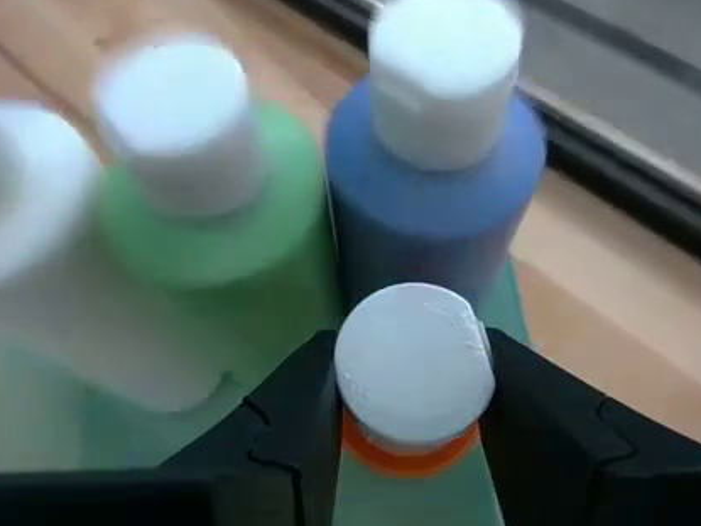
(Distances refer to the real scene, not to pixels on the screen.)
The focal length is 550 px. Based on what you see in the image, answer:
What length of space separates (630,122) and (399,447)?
1483 mm

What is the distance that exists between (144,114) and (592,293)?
0.217m

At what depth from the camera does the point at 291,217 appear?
112 mm

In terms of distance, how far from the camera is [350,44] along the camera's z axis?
0.327m

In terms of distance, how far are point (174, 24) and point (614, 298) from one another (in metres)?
0.298

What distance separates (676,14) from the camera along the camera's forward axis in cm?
150.2

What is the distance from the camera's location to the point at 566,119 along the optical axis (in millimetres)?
277

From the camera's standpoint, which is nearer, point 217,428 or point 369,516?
point 217,428

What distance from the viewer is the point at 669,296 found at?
24.6cm

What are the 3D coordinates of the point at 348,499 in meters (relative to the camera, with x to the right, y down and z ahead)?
(-0.001, 0.094, 0.217)

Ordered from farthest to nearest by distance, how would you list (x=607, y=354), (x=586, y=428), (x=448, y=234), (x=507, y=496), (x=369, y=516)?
(x=607, y=354) > (x=369, y=516) > (x=448, y=234) > (x=507, y=496) > (x=586, y=428)

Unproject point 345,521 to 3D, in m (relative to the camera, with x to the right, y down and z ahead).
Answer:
(-0.002, 0.101, 0.214)

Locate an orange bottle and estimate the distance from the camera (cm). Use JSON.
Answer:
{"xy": [412, 379], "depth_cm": 8.8}

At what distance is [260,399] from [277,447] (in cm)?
1.3

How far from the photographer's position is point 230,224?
10.7 cm

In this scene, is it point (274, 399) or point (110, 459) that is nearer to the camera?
point (274, 399)

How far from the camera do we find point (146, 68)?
9.8 cm

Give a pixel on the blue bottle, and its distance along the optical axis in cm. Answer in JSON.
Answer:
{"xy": [436, 168], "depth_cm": 10.9}

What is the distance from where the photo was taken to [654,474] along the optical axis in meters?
0.054
